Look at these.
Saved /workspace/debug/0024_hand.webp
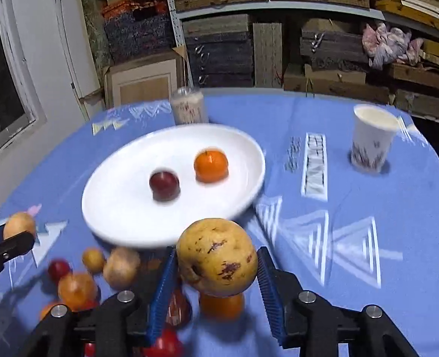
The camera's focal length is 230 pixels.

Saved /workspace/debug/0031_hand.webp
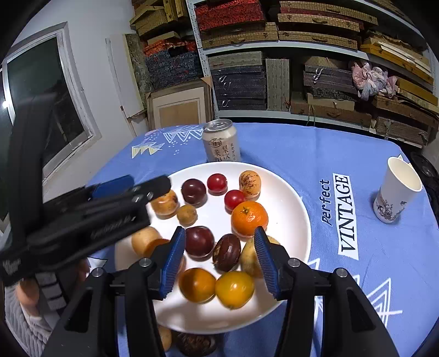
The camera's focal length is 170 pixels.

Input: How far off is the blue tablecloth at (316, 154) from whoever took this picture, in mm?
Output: 310
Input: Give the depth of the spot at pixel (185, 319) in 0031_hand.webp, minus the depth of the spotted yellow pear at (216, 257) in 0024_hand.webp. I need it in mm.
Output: 34
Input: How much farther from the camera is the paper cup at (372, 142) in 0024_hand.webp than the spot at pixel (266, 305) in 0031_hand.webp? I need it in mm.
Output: 134
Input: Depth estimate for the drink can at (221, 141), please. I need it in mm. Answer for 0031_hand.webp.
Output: 276
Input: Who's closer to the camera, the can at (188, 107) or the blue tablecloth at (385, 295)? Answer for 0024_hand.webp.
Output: blue tablecloth
